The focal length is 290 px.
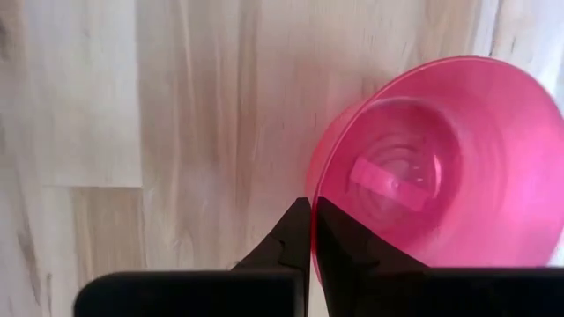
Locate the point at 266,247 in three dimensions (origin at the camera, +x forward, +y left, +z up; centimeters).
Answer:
(6.7, 0.4, -2.1)

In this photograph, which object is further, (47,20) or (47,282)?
(47,282)

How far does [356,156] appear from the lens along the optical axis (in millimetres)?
146

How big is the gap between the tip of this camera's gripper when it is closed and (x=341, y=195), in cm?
4.3

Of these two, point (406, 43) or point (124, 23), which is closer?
point (124, 23)

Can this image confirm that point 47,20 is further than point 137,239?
No

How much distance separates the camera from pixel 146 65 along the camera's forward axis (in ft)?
0.41

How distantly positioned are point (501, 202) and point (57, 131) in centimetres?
21.2

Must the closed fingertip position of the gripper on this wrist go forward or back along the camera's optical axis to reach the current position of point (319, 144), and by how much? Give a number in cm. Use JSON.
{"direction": "forward", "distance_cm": 3.5}

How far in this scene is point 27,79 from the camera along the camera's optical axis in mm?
119

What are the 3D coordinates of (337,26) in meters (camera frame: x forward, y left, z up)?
(0.135, -0.025, 0.063)

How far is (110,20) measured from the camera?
119mm

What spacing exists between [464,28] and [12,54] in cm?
20.7

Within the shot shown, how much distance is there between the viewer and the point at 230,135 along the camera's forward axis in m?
0.14

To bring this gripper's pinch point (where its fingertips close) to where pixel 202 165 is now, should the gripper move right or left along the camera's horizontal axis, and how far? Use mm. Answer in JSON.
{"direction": "left", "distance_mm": 50}

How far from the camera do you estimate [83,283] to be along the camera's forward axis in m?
0.14

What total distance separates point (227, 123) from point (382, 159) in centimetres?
8.1

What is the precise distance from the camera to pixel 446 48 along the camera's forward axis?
5.72 inches

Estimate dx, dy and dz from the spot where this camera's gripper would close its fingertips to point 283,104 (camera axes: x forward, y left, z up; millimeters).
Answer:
(29, 11, 45)

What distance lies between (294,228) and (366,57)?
0.10 m

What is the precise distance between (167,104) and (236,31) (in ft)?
0.15

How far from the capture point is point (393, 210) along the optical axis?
15.6cm

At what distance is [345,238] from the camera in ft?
0.23

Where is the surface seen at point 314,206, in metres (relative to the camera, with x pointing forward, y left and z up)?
(0.098, -0.010, -0.016)

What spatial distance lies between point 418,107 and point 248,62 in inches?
3.41
